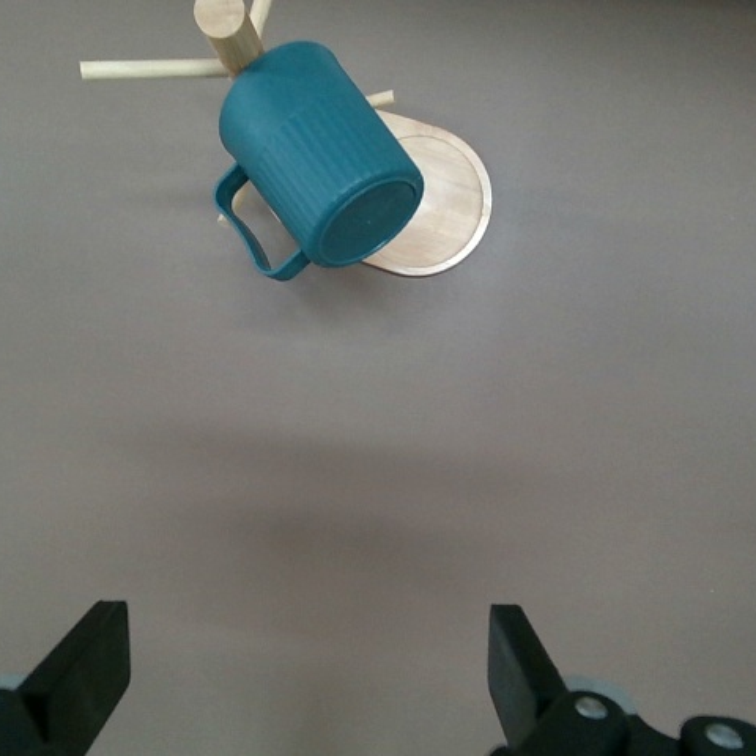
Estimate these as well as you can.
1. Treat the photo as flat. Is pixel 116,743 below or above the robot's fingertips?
Pixel 116,743 appears below the robot's fingertips in the photo.
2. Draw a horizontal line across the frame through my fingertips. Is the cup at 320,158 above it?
Yes.
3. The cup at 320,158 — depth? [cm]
31.3 centimeters.
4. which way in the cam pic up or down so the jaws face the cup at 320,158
In the picture, up.
